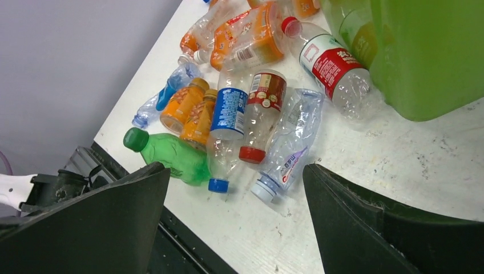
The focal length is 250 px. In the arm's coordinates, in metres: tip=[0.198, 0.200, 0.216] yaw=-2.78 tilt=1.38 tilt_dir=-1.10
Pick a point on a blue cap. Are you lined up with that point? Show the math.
Blue cap: at (217, 184)
Where the gripper would land if it went straight down: (325, 218)
Error right in the image: about -0.140 m
Error up in the image: about 0.057 m
Image right, in the arm's axes = (cos(yaw), sin(yaw)) = (cos(-2.78), sin(-2.78)) = (-0.935, -0.354)
Image up, in the arm's axes = (-sin(yaw), cos(yaw)) = (0.354, -0.935)
Move = error right * image right + error up * image up = -0.140 * (-0.935, -0.354) + 0.057 * (0.354, -0.935) = (0.151, -0.004) m
Target = tip + move = (0.198, 0.200) + (0.151, -0.004) = (0.349, 0.196) m
Distance to move = sqrt(0.151^2 + (-0.004)^2) = 0.151 m
Lined up (within 0.02 m)? 0.151 >= 0.02, so no
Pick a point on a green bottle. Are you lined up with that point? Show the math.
Green bottle: at (162, 148)
Where the gripper would land if it went straight down: (325, 218)
Error right in the image: about -0.181 m
Error up in the image: about 0.094 m
Image right, in the arm's axes = (cos(yaw), sin(yaw)) = (cos(-2.78), sin(-2.78)) = (-0.935, -0.354)
Image up, in the arm's axes = (-sin(yaw), cos(yaw)) = (0.354, -0.935)
Move = error right * image right + error up * image up = -0.181 * (-0.935, -0.354) + 0.094 * (0.354, -0.935) = (0.203, -0.024) m
Target = tip + move = (0.198, 0.200) + (0.203, -0.024) = (0.401, 0.176) m
Distance to move = sqrt(0.203^2 + (-0.024)^2) = 0.204 m
Lined up (within 0.02 m)? 0.204 >= 0.02, so no
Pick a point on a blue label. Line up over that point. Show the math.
Blue label: at (230, 102)
Where the gripper would land if it went straight down: (325, 218)
Error right in the image: about -0.109 m
Error up in the image: about 0.184 m
Image right, in the arm's axes = (cos(yaw), sin(yaw)) = (cos(-2.78), sin(-2.78)) = (-0.935, -0.354)
Image up, in the arm's axes = (-sin(yaw), cos(yaw)) = (0.354, -0.935)
Move = error right * image right + error up * image up = -0.109 * (-0.935, -0.354) + 0.184 * (0.354, -0.935) = (0.167, -0.133) m
Target = tip + move = (0.198, 0.200) + (0.167, -0.133) = (0.365, 0.067) m
Distance to move = sqrt(0.167^2 + (-0.133)^2) = 0.213 m
Lined up to begin with (within 0.02 m)? 0.213 >= 0.02, so no
